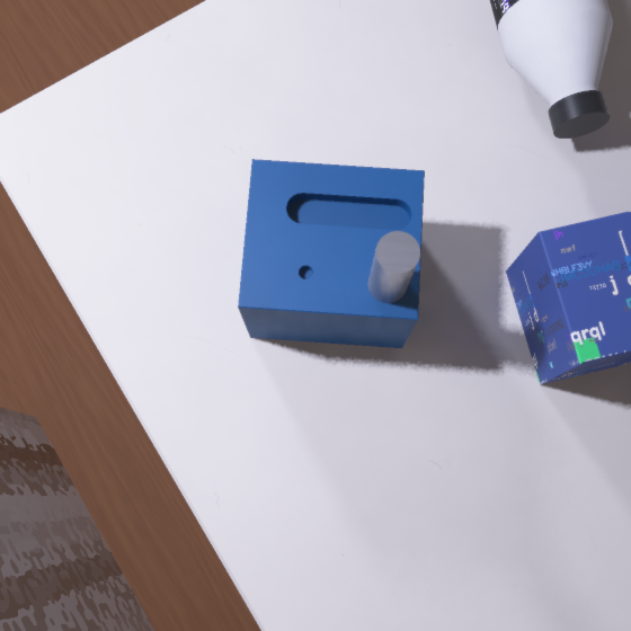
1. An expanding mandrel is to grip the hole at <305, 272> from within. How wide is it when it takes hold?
around 0.3 inches
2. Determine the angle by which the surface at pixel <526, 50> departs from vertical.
around 23 deg
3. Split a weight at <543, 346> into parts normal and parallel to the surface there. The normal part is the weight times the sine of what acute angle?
around 0 deg
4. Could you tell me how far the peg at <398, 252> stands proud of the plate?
around 2.0 inches
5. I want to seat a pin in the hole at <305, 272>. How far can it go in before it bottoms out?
around 0.2 inches
